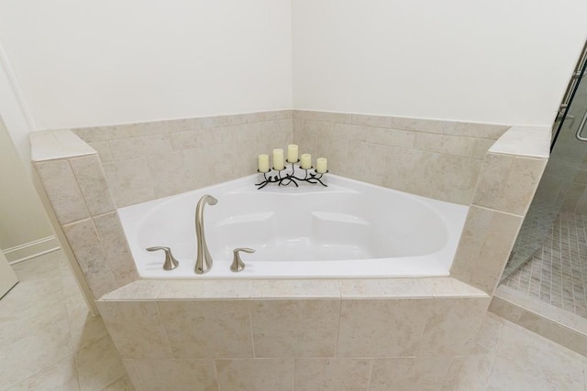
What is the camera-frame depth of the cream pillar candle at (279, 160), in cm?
169.0
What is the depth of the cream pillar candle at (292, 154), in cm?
171.4
